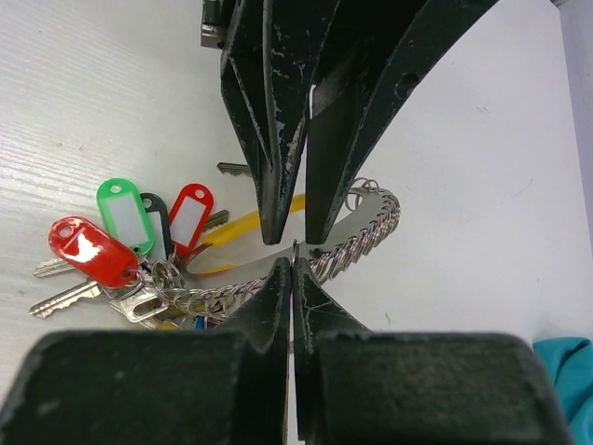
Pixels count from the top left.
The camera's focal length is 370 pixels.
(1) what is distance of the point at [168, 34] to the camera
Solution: around 24.5 cm
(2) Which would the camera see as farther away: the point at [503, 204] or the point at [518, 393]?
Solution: the point at [503, 204]
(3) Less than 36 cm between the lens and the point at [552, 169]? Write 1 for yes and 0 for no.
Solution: 0
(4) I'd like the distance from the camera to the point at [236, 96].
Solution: around 16.2 cm
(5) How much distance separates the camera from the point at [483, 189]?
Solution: around 40.2 cm
